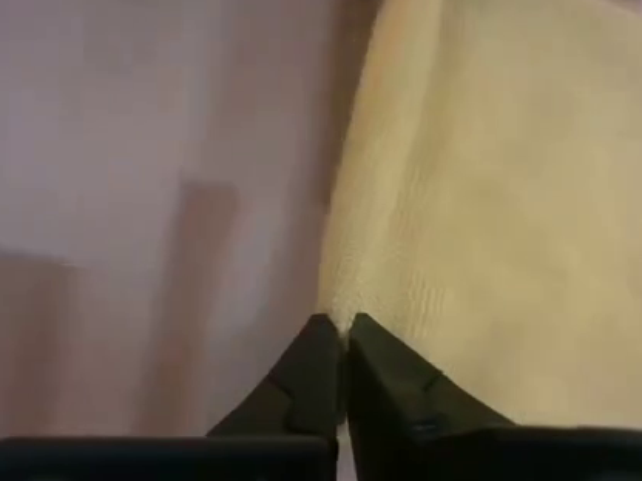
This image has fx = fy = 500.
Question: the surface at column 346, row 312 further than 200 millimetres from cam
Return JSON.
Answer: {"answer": false}

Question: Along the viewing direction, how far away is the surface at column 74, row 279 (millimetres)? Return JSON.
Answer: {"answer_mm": 112}

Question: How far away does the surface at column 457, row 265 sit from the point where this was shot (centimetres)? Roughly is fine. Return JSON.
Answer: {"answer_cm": 14}

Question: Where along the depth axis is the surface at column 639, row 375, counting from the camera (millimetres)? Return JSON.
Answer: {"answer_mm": 155}

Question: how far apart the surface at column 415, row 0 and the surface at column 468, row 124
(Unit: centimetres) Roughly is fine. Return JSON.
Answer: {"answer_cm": 4}

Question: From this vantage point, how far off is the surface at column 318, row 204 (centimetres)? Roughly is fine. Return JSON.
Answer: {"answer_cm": 13}

